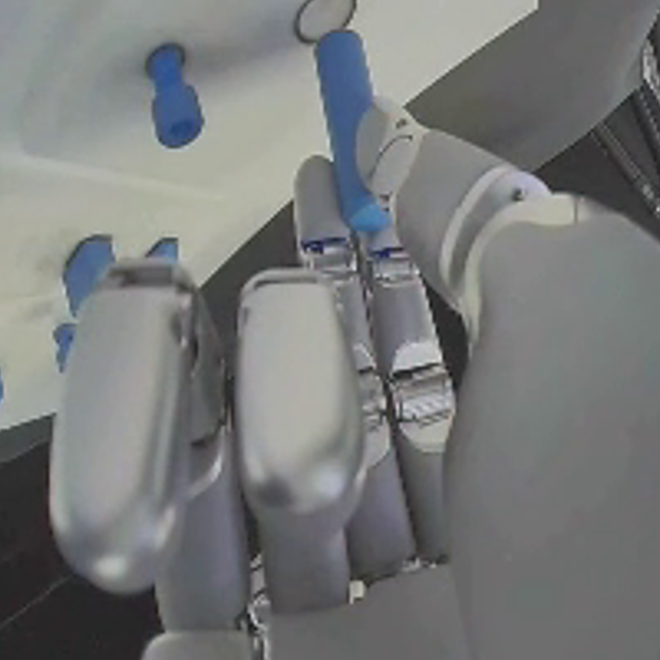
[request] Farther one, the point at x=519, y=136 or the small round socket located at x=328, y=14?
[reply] The point at x=519, y=136.
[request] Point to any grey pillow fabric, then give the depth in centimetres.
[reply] Not visible.
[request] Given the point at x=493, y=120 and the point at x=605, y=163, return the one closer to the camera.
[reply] The point at x=493, y=120.
